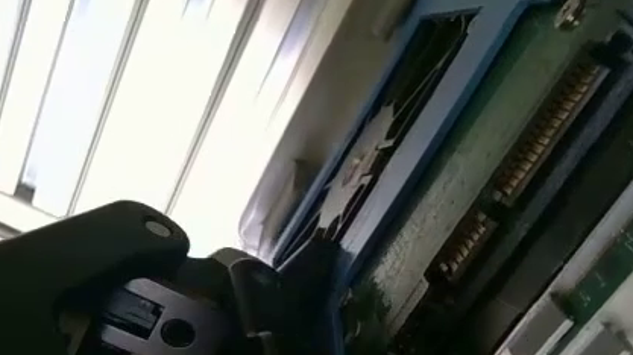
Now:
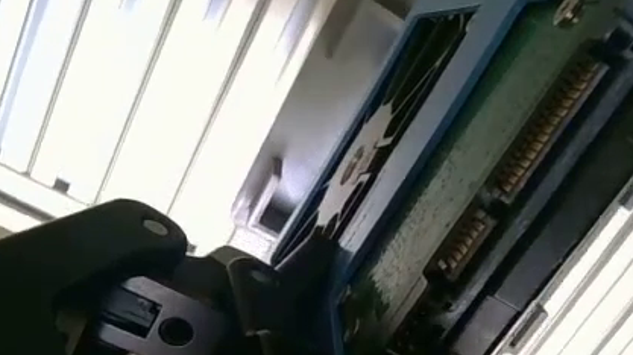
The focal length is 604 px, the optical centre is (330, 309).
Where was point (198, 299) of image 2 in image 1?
on the gripper
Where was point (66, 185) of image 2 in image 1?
[31, 195]
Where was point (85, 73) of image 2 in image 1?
[45, 53]
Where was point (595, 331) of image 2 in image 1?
out of view
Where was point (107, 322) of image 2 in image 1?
on the gripper
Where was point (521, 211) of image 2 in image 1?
moved
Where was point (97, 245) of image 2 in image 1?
on the gripper
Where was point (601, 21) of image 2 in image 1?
on the gripper
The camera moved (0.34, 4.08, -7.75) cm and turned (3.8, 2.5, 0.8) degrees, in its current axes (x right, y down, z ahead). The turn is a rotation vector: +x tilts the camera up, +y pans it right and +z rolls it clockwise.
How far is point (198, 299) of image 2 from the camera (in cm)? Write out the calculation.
Match in image 1: it moves with the camera, so can't triangulate
Estimated depth ≈ 10.8 cm
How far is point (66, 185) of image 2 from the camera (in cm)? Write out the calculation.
Match in image 1: (31, 195)
Lens distortion: small
With the camera's turn undone = (31, 195) rotated by (-3.8, -2.5, -0.8) degrees = (-1, 238)
Shift in x = -1 - 66 = -67 px
Pixels from centre = -1 - 330 = -331 px
Depth = (focal length * move right - pixels from centre * move ahead) / shift = (604 * 0.34 - (-331) * (-7.75)) / (-67) = (205.36 - 2565.25) / (-67) = -2359.89 / (-67) = 35.2 cm
